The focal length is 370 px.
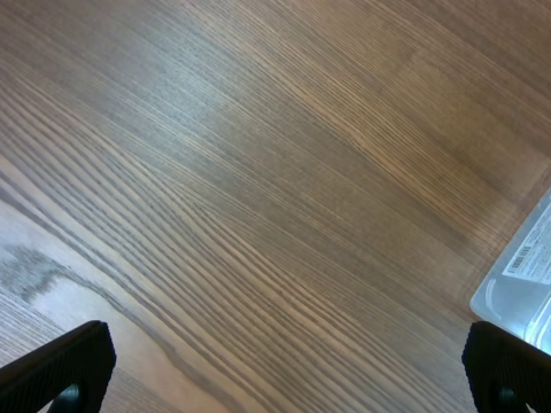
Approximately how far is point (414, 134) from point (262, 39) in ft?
0.507

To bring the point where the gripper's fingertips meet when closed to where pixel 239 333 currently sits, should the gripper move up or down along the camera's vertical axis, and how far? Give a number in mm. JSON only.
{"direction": "down", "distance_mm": 74}

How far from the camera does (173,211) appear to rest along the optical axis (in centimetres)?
31.7

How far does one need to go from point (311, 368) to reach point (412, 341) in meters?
0.092

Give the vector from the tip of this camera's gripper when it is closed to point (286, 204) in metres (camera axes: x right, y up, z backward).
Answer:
(0.007, 0.035, -0.223)

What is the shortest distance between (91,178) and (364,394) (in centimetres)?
29.8

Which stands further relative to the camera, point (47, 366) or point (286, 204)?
point (286, 204)

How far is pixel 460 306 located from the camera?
320 mm

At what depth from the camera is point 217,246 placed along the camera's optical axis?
12.51 inches

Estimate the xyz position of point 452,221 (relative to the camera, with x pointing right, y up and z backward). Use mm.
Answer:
(156, -14, -320)

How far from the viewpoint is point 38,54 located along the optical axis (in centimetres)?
31.5

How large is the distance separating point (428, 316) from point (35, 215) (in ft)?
1.136

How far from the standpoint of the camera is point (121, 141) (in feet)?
1.037

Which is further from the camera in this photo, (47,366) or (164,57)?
(164,57)

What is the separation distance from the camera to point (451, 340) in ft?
1.053

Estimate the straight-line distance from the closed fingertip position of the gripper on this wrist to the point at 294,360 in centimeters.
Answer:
24.6

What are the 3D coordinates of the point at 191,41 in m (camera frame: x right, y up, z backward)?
(-0.071, 0.139, -0.317)

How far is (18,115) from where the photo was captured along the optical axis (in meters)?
0.315

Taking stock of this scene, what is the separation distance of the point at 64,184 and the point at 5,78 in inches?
3.92

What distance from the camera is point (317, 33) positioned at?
1.042 ft

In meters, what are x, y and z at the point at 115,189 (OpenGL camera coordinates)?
(-0.133, 0.014, -0.316)

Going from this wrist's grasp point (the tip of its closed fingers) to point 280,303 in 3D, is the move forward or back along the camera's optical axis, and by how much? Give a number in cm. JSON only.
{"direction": "forward", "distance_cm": 22.4}

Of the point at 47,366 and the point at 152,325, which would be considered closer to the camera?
the point at 47,366

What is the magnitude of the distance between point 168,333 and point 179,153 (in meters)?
0.153

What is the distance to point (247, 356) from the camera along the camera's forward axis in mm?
319
